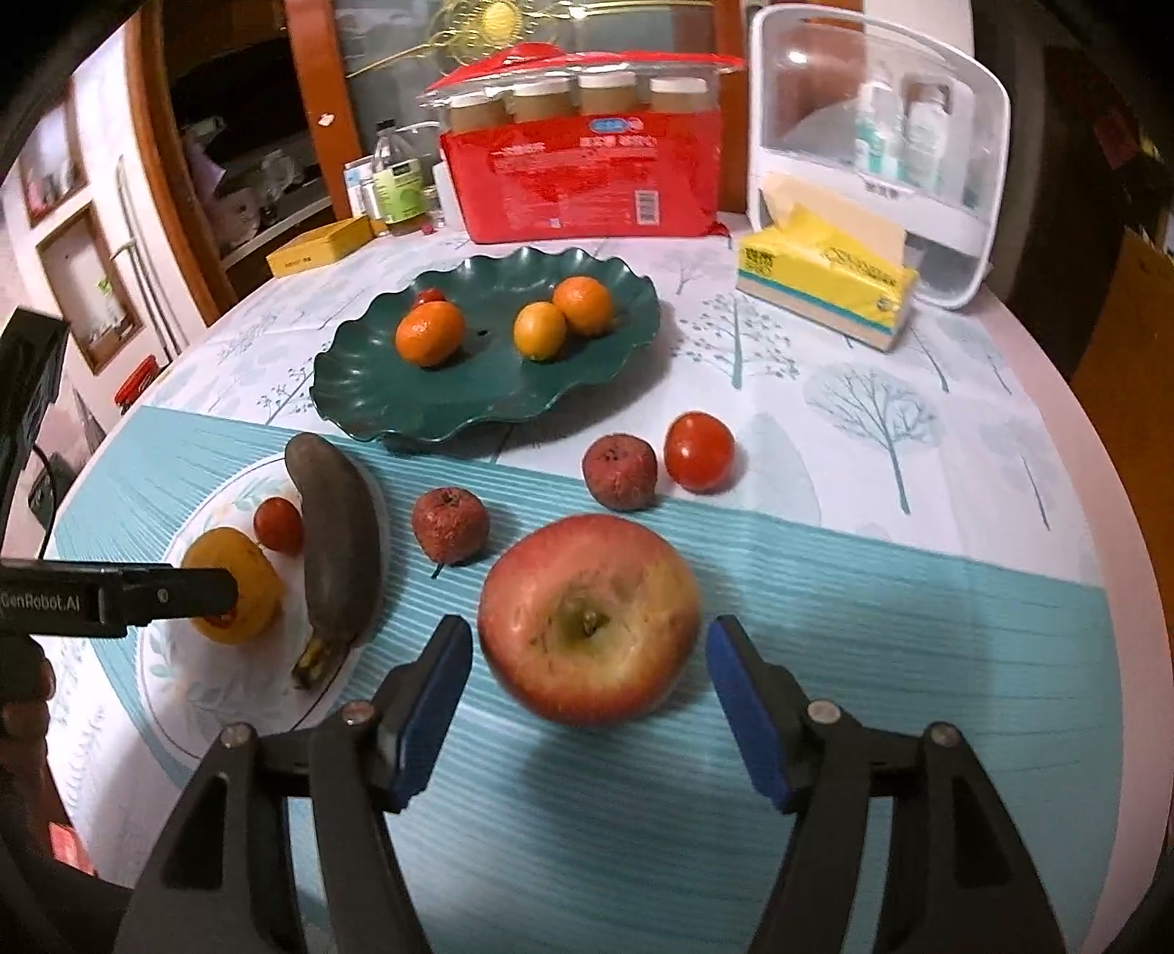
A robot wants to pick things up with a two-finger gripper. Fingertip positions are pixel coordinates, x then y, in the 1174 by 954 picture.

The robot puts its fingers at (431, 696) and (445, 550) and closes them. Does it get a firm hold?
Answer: No

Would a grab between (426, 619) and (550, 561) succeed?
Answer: No

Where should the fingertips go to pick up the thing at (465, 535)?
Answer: [[404, 567], [511, 507]]

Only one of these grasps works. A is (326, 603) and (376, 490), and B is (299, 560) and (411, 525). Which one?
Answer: B

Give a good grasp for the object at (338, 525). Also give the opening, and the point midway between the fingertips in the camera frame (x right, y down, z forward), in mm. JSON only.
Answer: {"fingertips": [[302, 547], [401, 506]], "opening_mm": 58, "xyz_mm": [-114, 11, 192]}

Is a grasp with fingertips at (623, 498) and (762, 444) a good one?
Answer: No

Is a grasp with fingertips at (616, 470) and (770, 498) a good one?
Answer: No

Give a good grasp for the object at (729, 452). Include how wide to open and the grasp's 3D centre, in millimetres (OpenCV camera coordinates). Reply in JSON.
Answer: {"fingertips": [[643, 443], [758, 468]], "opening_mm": 55, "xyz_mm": [52, -23, 202]}

